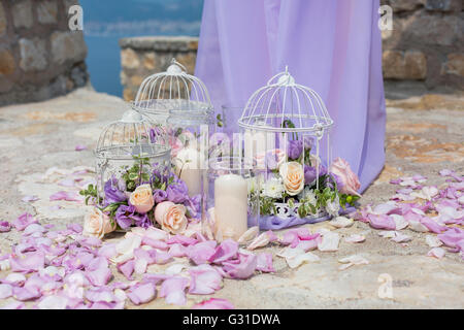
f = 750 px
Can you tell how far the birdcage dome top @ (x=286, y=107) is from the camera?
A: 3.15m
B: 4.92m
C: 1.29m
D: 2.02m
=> D
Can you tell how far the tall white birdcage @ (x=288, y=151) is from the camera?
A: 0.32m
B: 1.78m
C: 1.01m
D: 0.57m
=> B
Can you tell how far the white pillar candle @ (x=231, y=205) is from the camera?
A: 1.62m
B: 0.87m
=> A
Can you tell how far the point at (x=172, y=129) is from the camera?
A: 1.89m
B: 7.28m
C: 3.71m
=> A
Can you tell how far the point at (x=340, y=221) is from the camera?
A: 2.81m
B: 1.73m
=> B
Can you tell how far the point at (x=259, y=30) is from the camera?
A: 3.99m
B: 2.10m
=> B
